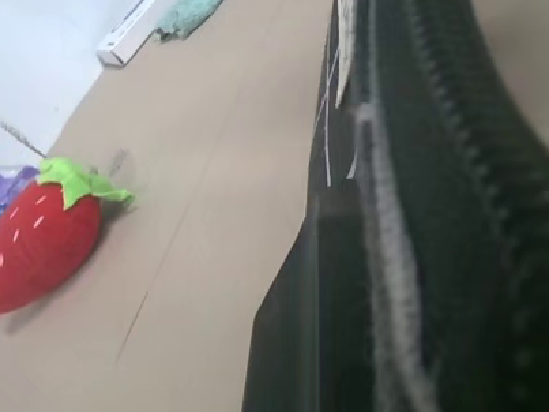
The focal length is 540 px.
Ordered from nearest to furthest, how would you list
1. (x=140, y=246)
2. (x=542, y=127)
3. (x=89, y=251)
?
(x=542, y=127) < (x=140, y=246) < (x=89, y=251)

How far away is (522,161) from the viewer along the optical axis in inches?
2.09

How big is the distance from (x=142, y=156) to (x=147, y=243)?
11.5 cm

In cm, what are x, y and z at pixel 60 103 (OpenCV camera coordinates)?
(-26.4, -12.8, 67.6)

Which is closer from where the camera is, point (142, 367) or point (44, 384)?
point (142, 367)

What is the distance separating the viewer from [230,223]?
268 millimetres

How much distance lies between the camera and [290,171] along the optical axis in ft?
0.84

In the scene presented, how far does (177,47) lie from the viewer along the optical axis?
53.4cm

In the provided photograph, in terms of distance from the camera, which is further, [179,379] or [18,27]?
[18,27]

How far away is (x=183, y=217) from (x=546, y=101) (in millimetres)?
206

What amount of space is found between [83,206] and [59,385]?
10.9 cm

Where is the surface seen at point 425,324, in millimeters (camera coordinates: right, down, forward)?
(16, 12, 56)

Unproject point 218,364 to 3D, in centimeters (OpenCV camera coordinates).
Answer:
(-2.1, 6.1, 21.1)

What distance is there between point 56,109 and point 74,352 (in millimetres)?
444

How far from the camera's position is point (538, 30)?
176 millimetres

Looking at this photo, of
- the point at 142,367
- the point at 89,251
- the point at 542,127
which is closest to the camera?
the point at 542,127

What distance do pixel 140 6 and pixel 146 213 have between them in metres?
0.43

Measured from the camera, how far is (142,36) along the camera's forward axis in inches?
25.36

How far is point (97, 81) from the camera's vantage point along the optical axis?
703mm

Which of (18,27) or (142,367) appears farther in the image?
(18,27)

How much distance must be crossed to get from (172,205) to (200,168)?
0.091ft

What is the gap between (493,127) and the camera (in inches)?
2.16

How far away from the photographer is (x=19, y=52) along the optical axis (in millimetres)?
650
